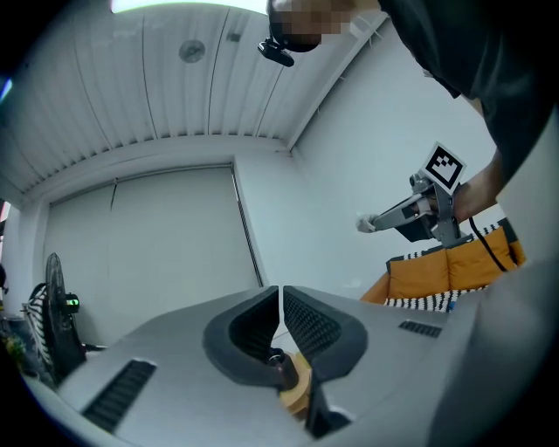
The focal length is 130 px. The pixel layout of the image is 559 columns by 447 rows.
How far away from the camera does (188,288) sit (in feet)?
3.45

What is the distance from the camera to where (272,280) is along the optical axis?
4.016 ft

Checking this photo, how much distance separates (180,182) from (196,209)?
0.43 meters

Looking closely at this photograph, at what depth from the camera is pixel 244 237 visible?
1.48m

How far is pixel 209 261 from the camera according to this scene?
1.24 m

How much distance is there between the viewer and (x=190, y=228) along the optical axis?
1261 mm

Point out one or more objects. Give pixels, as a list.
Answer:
- teapot [279,367]

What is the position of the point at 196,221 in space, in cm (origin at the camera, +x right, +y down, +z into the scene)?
(-91.5, -1.6, 130.6)

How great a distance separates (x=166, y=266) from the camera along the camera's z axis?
3.345 ft

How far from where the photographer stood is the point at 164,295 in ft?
3.01

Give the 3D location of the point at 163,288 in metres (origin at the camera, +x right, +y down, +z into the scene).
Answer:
(-1.102, 0.629, 0.936)

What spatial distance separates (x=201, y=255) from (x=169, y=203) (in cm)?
69.8

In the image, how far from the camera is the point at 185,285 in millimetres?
1048
